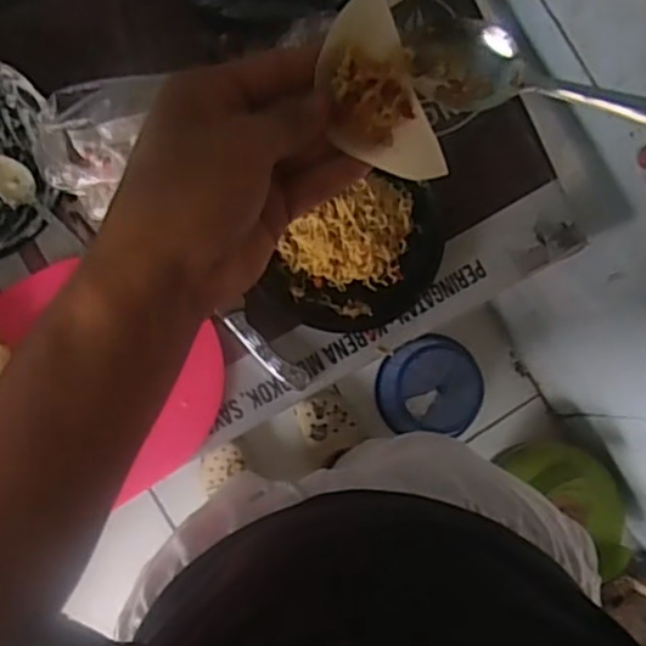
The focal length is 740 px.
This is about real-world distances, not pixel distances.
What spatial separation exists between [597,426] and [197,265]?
3.767 feet

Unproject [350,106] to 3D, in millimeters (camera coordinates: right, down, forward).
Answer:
(12, -95, 327)

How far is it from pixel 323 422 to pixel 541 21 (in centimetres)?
78.9

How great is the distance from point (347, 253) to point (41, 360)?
479 millimetres

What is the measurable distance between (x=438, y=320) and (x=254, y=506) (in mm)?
1024

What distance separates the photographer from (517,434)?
1453 mm

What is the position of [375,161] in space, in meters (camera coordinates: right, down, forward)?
(0.023, -0.072, 0.332)

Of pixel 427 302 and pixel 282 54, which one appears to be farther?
pixel 427 302

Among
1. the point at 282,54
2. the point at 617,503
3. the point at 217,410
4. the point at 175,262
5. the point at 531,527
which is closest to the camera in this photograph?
the point at 175,262

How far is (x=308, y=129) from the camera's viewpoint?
32.9cm

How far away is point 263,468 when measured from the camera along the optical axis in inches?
53.33

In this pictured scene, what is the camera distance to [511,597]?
0.453 meters

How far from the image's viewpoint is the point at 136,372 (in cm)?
29.6

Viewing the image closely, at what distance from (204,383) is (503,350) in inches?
34.00

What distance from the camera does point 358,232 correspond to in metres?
0.733

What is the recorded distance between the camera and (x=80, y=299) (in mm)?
280

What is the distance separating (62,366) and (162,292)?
48 millimetres

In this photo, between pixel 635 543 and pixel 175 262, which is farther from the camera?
pixel 635 543

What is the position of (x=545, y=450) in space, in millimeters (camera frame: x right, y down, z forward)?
(362, 208, 1181)

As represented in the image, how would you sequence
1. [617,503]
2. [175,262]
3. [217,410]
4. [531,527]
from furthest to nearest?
[617,503]
[217,410]
[531,527]
[175,262]

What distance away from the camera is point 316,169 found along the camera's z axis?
0.335m

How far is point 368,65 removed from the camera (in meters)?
0.331

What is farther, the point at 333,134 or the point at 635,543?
the point at 635,543
